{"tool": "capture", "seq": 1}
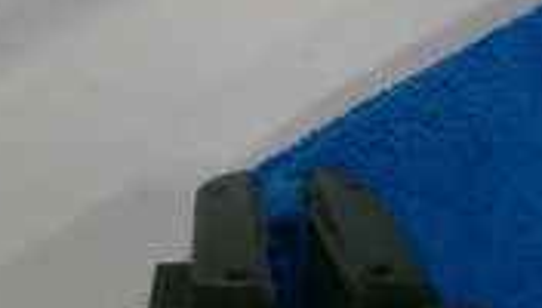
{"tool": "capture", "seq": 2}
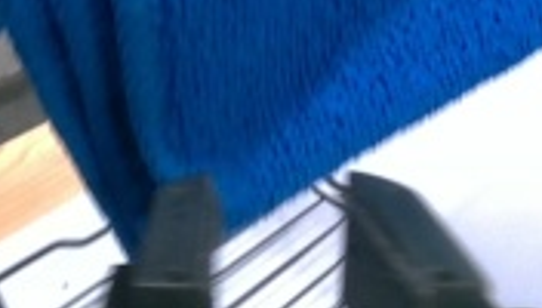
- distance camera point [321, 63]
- 14.3 cm
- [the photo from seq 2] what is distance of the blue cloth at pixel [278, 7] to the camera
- 13.2 cm
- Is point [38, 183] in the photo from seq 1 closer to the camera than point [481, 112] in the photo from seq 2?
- yes
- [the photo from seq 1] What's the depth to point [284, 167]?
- 10.1 cm
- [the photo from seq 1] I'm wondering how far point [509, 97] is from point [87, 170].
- 7.0 cm
